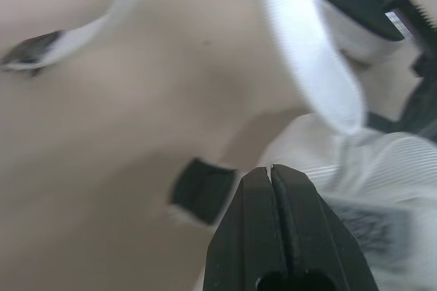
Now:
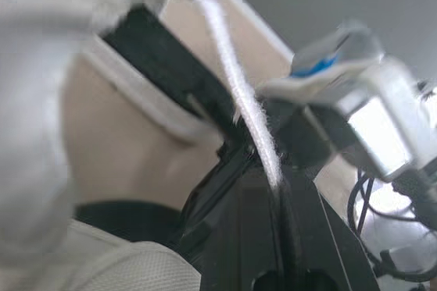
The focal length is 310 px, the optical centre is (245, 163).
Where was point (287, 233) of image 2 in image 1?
on the gripper
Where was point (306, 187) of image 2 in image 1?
on the gripper
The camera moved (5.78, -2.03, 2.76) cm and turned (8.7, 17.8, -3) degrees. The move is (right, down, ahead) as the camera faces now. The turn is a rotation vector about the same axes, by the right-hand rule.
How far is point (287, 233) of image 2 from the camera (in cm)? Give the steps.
Same point in image 1: it moves with the camera, so can't triangulate
Depth ≈ 6.6 cm
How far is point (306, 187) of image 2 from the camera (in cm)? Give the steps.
Same point in image 1: it moves with the camera, so can't triangulate
Depth ≈ 7.6 cm
